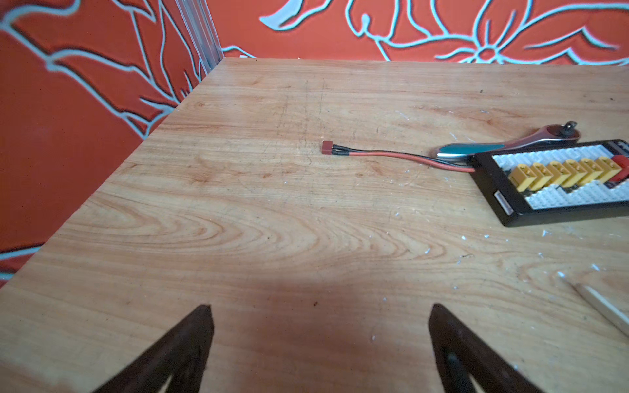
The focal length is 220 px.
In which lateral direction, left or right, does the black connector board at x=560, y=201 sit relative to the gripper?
Right
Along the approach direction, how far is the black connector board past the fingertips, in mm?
89 mm
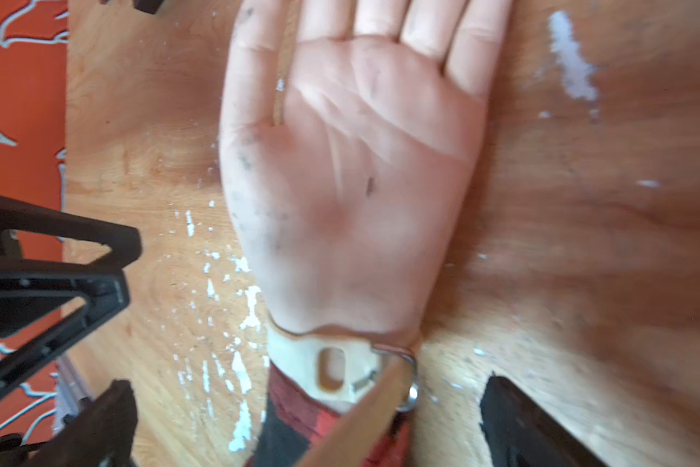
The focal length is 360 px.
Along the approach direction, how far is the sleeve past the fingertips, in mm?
18 mm
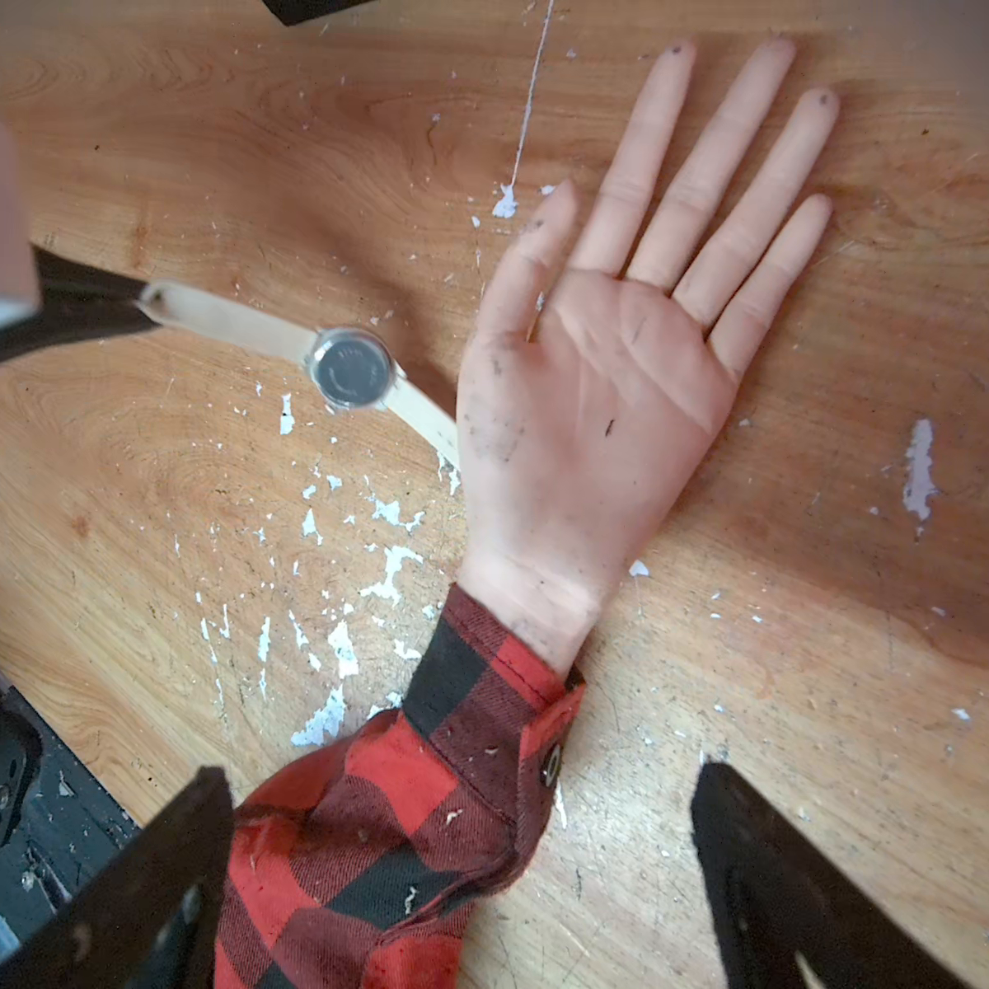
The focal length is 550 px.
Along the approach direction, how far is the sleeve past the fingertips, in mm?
51 mm
